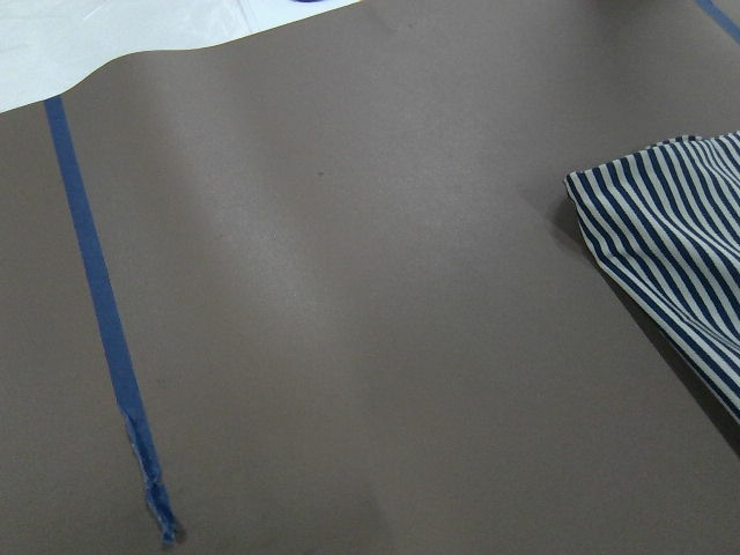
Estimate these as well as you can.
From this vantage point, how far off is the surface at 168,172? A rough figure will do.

The image puts the surface at 168,172 at a depth of 29 cm.

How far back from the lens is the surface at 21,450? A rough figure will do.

The surface at 21,450 sits 22 cm from the camera.

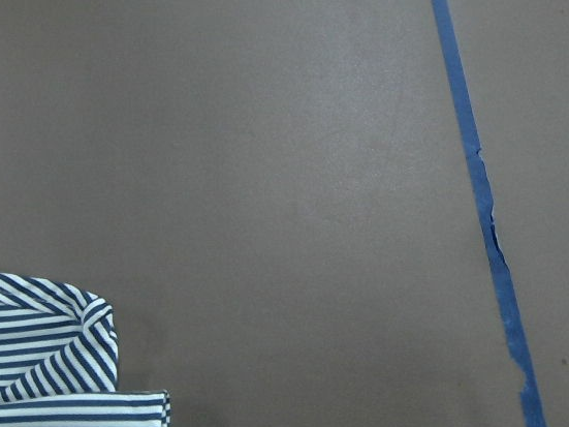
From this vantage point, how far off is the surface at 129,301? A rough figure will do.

The image puts the surface at 129,301 at a depth of 26 cm.

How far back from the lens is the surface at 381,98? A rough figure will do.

The surface at 381,98 sits 29 cm from the camera.

